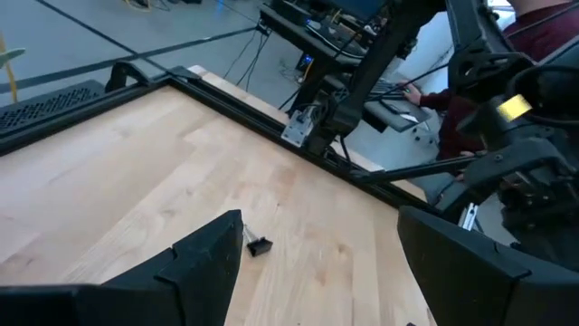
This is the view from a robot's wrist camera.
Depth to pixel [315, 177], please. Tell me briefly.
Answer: In camera coordinates, pixel [315, 177] has a depth of 64.0 centimetres.
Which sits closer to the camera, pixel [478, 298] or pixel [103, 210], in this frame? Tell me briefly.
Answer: Of the two, pixel [478, 298] and pixel [103, 210], the one nearest the camera is pixel [478, 298].
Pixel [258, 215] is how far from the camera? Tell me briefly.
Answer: From where the picture was taken, pixel [258, 215] is about 47.2 centimetres away.
